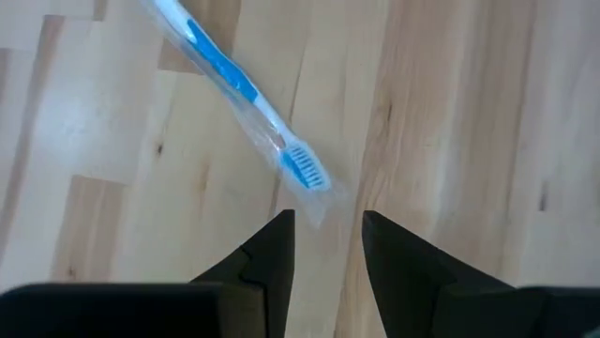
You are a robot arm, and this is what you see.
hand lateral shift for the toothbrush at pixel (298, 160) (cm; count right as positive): -1.1
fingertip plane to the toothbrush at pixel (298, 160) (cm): 6.0
